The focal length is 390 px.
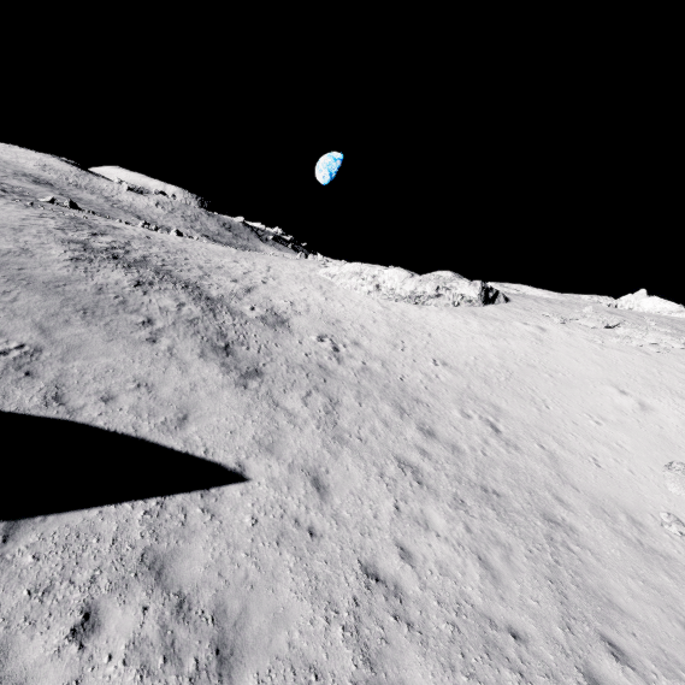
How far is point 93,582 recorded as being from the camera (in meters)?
5.84

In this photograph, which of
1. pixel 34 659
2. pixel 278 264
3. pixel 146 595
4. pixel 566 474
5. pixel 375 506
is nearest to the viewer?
pixel 34 659

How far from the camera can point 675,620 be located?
8.72m

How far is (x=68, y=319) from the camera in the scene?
41.8 ft

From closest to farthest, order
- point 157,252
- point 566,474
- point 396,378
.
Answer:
1. point 566,474
2. point 396,378
3. point 157,252

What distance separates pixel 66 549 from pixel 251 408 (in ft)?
19.6

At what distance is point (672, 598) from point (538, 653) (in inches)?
176

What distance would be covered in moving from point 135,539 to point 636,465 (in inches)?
622

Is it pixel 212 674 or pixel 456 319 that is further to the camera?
pixel 456 319

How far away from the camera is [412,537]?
8.97 meters

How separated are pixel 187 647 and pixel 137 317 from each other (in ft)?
40.9

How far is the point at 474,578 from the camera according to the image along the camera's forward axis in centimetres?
838

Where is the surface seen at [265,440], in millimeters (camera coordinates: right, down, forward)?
(-2128, 2661, 10541)

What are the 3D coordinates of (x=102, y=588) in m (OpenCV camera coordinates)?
(-3.65, 3.73, 5.81)

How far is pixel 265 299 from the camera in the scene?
23791 millimetres

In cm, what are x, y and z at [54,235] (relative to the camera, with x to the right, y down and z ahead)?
(-1770, -659, 2274)

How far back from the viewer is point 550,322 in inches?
1084

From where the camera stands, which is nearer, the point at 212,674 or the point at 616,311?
the point at 212,674

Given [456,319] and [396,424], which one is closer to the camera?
[396,424]

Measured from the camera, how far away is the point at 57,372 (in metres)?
10.1

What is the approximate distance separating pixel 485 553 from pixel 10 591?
29.3 feet

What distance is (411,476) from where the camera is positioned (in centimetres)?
1110

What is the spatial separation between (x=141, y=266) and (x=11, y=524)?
18880mm
